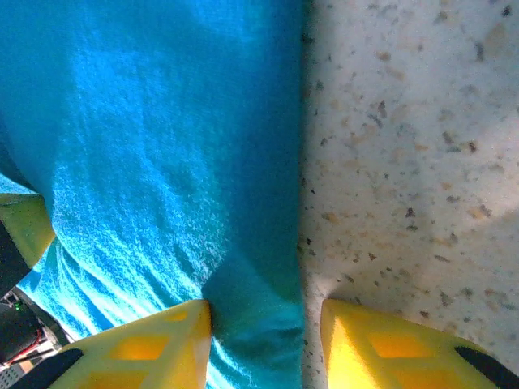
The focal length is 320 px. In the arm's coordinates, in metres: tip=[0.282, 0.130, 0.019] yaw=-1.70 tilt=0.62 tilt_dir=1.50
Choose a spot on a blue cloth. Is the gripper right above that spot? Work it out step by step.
Blue cloth: pixel (150, 111)
Going straight down, the gripper lands at: (265, 315)
Error right in the image ≈ -0.036 m
Error up in the image ≈ 0.056 m
Image right, in the arm's axes = (cos(yaw), sin(yaw)) = (cos(-1.70), sin(-1.70)) = (-0.129, -0.992)
Image up, in the arm's axes = (-sin(yaw), cos(yaw)) = (0.992, -0.129)
Move = error right * image right + error up * image up = -0.036 * (-0.129, -0.992) + 0.056 * (0.992, -0.129) = (0.060, 0.028) m
Target = tip + move = (0.282, 0.130) + (0.060, 0.028) = (0.342, 0.158) m
Length of the move = sqrt(0.060^2 + 0.028^2) = 0.066 m
Lined up (within 0.02 m)? 0.066 >= 0.02, so no
